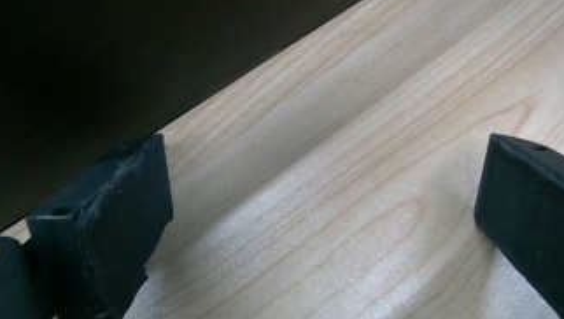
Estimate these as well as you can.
Checking point <298, 44> against point <417, 316>, the farther from the camera turns out to be point <298, 44>.
Looking through the camera, the table @ <347, 158> is about 4.2 inches away.
The distance from the camera to point <445, 65> is 4.7 inches.
Point <347, 232> and the table @ <347, 158> sit about 0.8 inches from each other.
Between point <337, 81> and point <368, 297>, the object deeper in the scene is point <337, 81>.
In camera coordinates, point <347, 232> has a depth of 3.9 inches.
